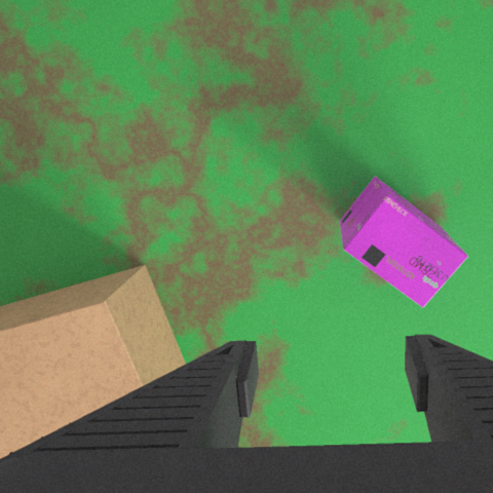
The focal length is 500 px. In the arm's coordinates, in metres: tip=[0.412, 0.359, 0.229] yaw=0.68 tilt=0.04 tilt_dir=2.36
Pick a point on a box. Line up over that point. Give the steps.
Box: pixel (400, 242)
Going straight down, the gripper lands at: (326, 187)
Offset right in the picture ≈ 0.043 m
Offset up in the picture ≈ -0.023 m
Picture right, in the arm's axes = (cos(yaw), sin(yaw)) = (cos(0.68), sin(0.68)) = (0.778, 0.629)
Picture up, in the arm's axes = (-sin(yaw), cos(yaw)) = (-0.629, 0.778)
Move = offset right × picture right + offset up × picture up = 0.043 × (0.778, 0.629) + (-0.023) × (-0.629, 0.778) = (0.048, 0.009) m
Goal = tip + move = (0.412, 0.359) + (0.048, 0.009) = (0.460, 0.368) m
Distance to move = √(0.048² + 0.009²) = 0.049 m
Lined up already (within 0.02 m)? 0.049 ≥ 0.02, so no
